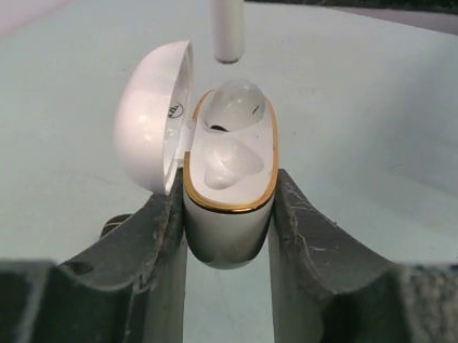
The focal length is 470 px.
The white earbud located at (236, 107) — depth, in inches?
4.8 inches
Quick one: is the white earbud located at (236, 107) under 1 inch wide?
yep
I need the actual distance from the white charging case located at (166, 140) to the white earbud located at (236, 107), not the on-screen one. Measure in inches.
1.0 inches
